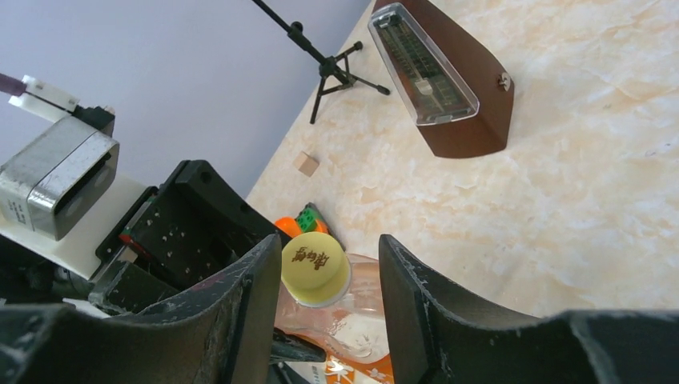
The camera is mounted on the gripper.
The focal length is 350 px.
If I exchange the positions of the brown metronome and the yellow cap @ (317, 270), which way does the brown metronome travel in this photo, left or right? left
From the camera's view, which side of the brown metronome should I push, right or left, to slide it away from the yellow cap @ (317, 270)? left
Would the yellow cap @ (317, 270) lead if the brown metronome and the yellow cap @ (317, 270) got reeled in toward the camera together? yes
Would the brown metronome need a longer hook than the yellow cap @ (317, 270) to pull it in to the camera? yes
